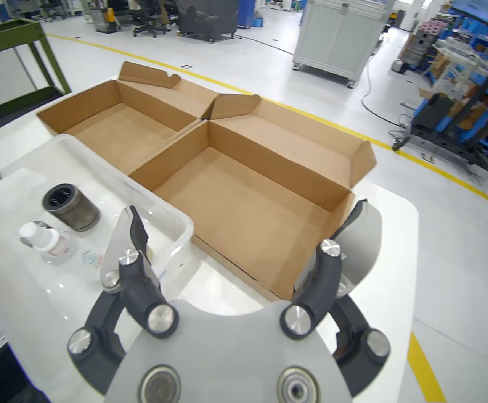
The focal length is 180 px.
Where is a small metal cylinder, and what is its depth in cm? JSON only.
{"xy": [65, 202], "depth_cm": 25.3}
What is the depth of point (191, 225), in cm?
22.2
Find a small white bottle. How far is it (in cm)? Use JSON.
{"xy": [58, 248], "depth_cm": 27.3}
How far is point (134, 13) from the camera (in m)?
3.309
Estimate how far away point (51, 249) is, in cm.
26.0
